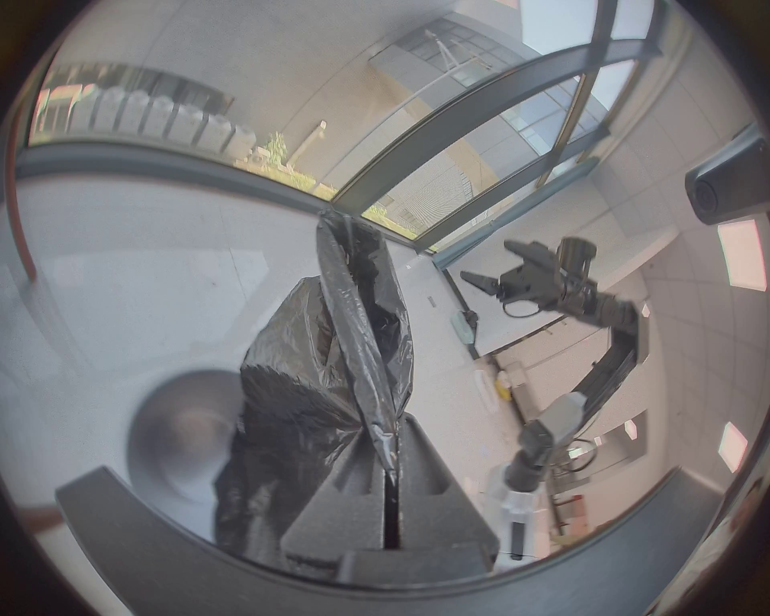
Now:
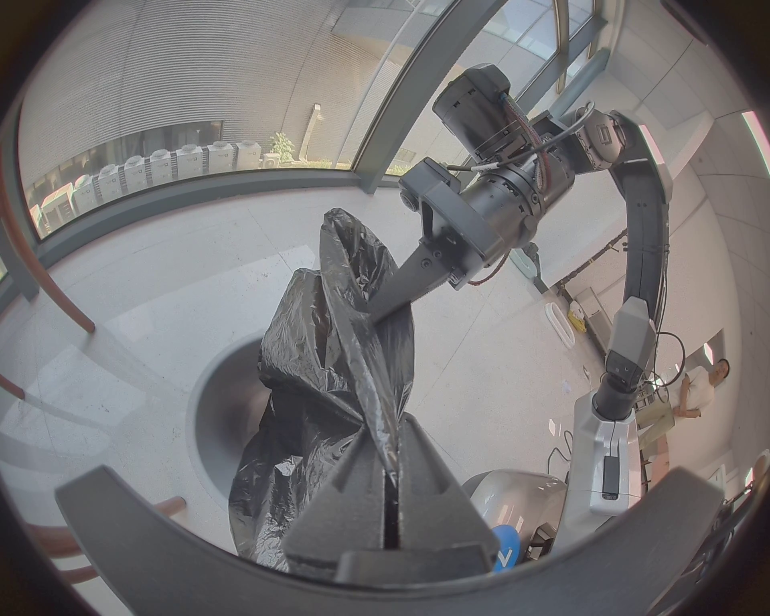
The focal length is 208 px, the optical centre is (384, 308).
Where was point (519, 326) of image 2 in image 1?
[447, 387]
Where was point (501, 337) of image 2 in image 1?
[428, 396]
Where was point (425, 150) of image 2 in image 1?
[403, 200]
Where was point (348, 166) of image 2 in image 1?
[329, 193]
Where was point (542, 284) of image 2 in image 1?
[476, 351]
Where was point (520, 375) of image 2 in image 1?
[441, 435]
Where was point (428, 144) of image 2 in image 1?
[407, 196]
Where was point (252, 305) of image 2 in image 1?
[191, 312]
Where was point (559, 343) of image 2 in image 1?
[482, 407]
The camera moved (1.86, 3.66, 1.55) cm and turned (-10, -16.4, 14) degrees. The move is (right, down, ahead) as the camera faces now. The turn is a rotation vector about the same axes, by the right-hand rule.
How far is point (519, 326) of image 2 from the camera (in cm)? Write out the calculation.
Match in image 1: (447, 387)
Lens distortion: too large to triangulate
Depth: about 115.6 cm
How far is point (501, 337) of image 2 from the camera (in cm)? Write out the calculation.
Match in image 1: (428, 396)
Lens distortion: too large to triangulate
Depth: about 98.0 cm
